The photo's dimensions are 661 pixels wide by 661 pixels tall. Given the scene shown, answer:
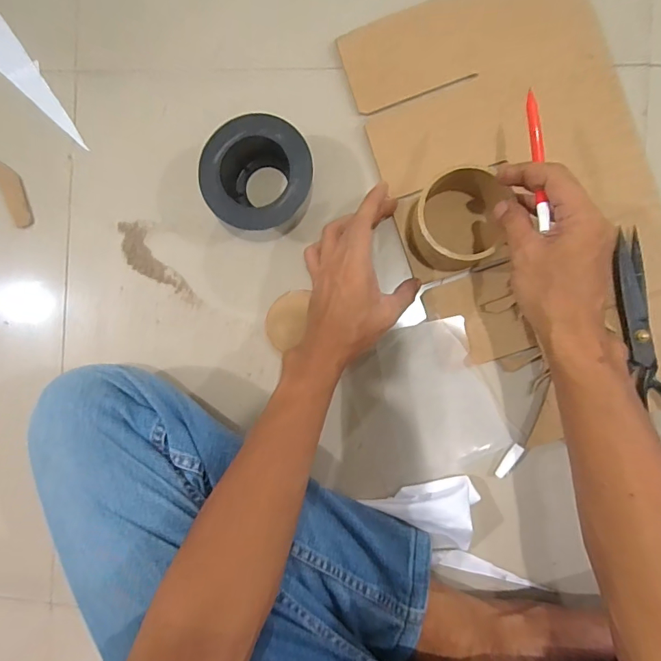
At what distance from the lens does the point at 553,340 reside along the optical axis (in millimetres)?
321

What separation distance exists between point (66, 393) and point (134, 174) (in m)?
0.254

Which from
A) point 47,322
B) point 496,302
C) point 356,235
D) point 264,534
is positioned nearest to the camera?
point 264,534

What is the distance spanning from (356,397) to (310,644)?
21.6 centimetres

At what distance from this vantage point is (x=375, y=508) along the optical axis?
44.1 cm

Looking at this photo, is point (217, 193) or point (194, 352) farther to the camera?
point (194, 352)

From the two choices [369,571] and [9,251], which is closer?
[369,571]

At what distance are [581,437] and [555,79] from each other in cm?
34.5

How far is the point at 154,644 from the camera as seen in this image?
283 mm

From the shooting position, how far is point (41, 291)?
0.498 metres

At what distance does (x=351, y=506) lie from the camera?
43.9 cm

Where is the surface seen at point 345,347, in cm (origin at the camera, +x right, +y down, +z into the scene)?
(1.3, 1.6, 39.4)

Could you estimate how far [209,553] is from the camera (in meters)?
0.309

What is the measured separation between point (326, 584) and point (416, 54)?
52.5cm

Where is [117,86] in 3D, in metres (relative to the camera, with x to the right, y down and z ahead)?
(-0.239, -0.273, 0.491)

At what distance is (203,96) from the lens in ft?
1.571

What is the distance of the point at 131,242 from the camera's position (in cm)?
48.8

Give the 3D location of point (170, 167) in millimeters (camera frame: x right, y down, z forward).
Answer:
(-175, -178, 481)

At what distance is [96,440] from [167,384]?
8.8 centimetres

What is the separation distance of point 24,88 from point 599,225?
59.8cm

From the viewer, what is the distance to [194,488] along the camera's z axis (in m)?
0.375

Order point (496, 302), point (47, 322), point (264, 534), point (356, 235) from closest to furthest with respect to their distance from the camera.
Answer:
point (264, 534), point (356, 235), point (496, 302), point (47, 322)
